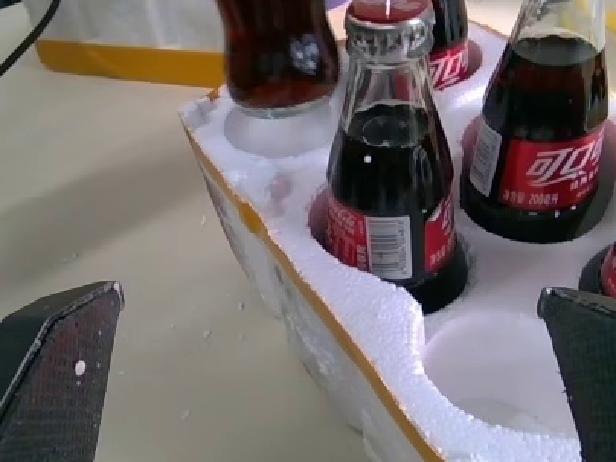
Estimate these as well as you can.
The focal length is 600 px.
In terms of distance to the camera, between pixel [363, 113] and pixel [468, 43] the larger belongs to pixel [468, 43].
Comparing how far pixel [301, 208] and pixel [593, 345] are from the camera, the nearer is pixel [593, 345].
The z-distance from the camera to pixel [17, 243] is 16.0 in.
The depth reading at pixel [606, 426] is 3.4 in.
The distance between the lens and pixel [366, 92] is 8.4 in.
